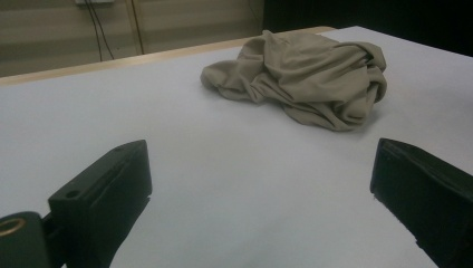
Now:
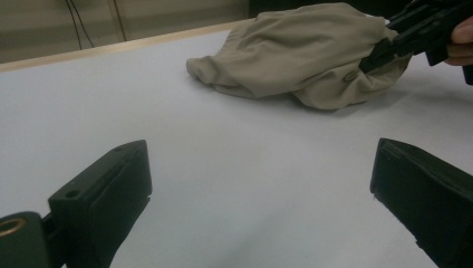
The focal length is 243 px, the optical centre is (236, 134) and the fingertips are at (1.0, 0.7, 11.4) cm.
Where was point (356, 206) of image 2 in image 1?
[359, 211]
